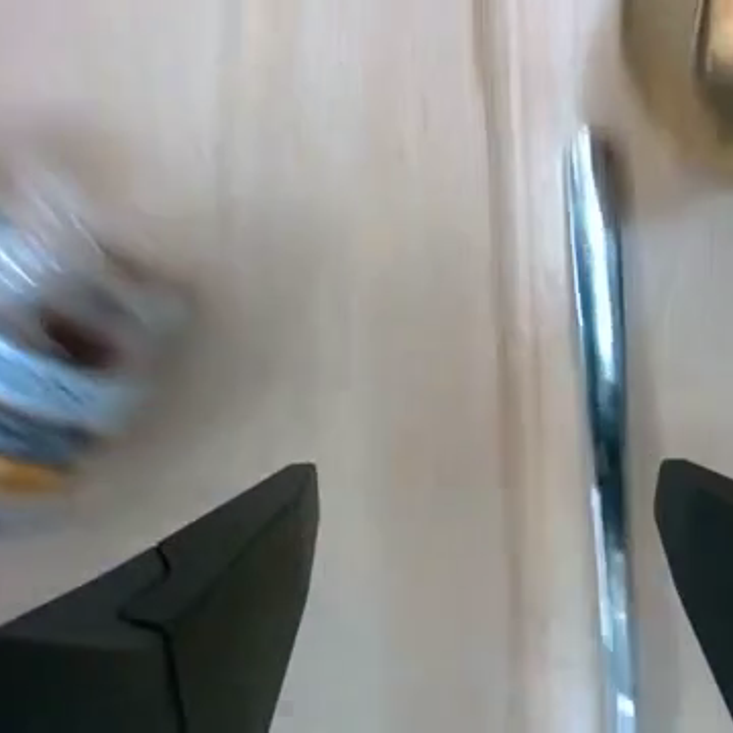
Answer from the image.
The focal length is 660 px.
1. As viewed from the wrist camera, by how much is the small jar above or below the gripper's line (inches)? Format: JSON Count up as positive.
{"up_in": 0.6}
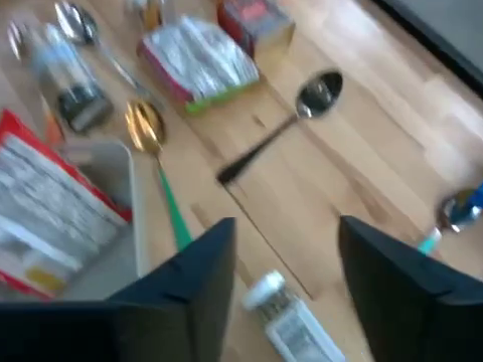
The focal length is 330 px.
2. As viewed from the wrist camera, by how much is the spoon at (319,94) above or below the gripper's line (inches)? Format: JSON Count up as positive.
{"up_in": 0.5}
